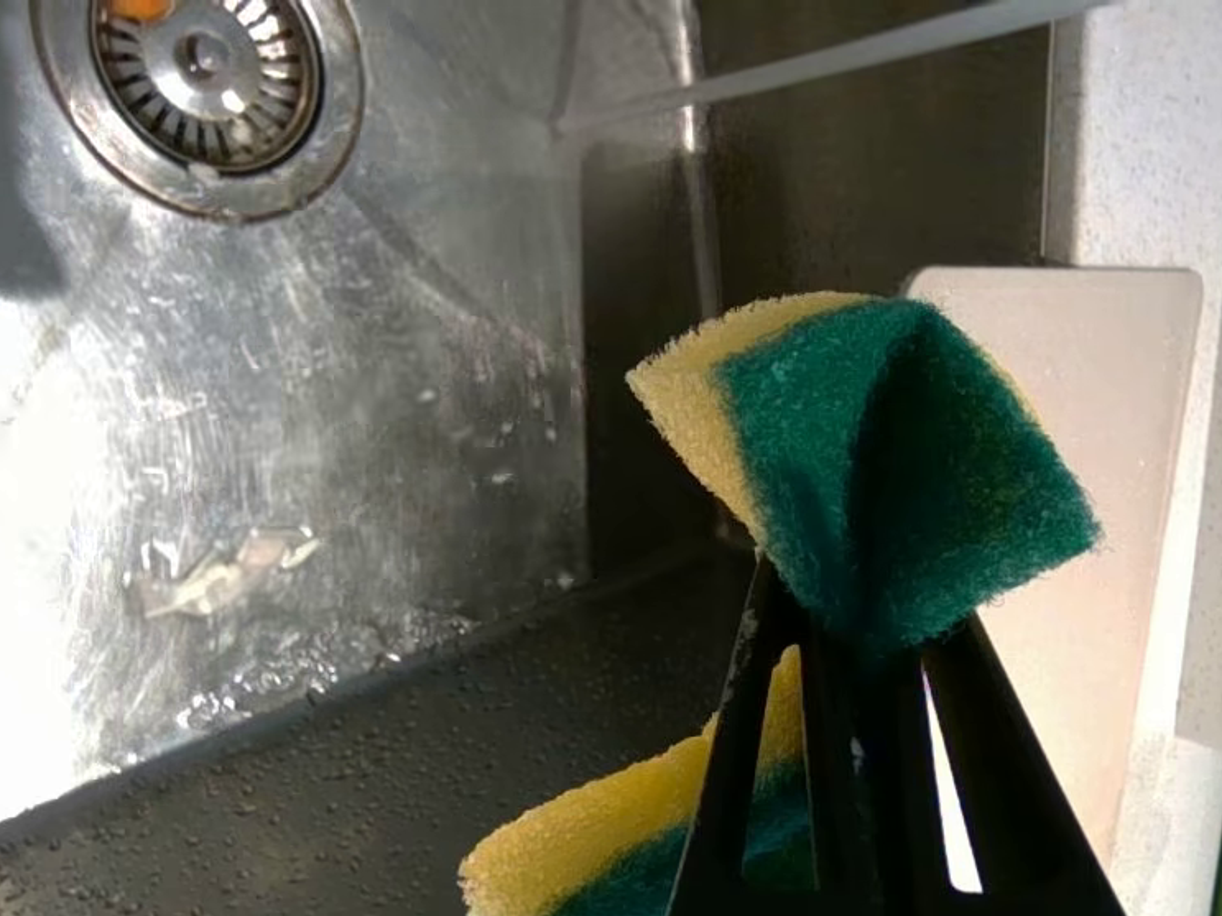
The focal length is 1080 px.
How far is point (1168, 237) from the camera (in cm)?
51.0
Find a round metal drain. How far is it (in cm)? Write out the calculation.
Location: (203, 84)
Opposite edges: (66, 109), (359, 109)
Apparent size = 359 - 66 = 293 px
Real size ~ 10.7 cm
Distance = focal length * real size / apparent size = 1080 * 10.7 / 293 = 39.4 cm
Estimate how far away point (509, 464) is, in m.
0.533
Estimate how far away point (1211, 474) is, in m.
0.614
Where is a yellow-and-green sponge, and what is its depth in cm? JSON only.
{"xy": [941, 507], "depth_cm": 10.5}
